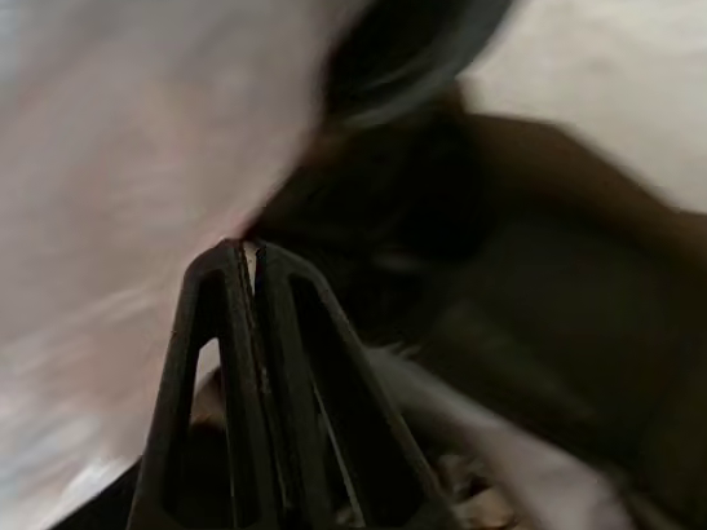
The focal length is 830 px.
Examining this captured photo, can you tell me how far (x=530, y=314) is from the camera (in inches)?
23.62

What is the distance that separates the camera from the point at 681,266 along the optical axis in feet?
2.315

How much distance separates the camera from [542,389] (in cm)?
57.2

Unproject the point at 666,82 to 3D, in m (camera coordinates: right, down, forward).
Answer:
(0.209, -0.125, 0.627)

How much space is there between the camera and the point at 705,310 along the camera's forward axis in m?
0.684

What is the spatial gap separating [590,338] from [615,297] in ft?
0.162

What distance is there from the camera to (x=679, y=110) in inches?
25.20

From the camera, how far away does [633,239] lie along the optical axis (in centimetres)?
70.4

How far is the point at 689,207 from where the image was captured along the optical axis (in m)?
0.707

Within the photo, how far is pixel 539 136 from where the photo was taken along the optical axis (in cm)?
72.3

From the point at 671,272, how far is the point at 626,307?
77mm

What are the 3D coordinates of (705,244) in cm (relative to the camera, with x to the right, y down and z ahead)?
(27.3, -1.5, 72.5)

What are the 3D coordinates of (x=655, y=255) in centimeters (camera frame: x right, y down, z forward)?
(22.7, -0.6, 69.9)

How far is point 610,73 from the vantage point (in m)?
0.646
